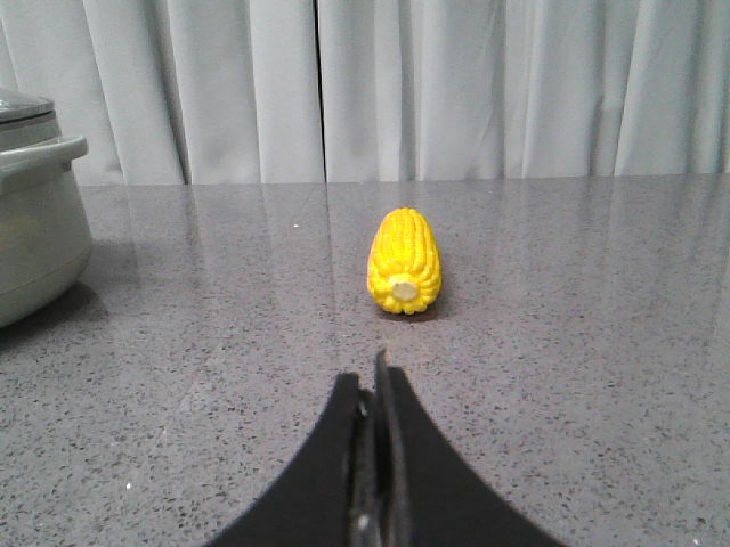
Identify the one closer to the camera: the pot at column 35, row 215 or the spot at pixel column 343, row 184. the pot at column 35, row 215
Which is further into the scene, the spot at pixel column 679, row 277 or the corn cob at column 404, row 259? the spot at pixel column 679, row 277
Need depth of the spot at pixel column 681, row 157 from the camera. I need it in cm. 73.4cm
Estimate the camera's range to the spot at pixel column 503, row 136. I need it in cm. 74.2cm
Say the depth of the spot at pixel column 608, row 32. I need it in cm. 68.3cm
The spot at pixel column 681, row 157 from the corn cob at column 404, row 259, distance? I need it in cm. 54.4cm
